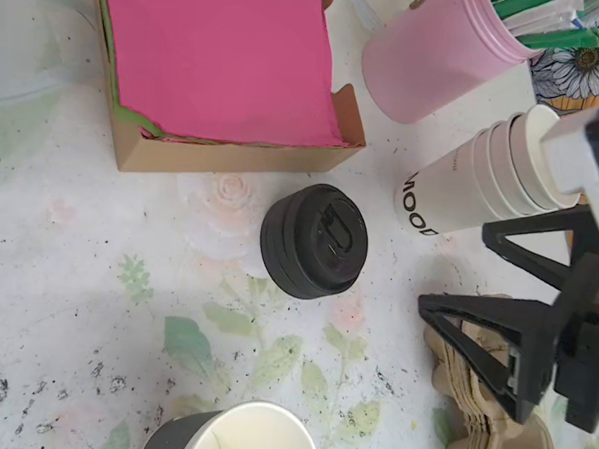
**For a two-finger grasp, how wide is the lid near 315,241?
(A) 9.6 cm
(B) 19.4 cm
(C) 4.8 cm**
A

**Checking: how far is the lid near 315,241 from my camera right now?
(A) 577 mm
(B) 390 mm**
B

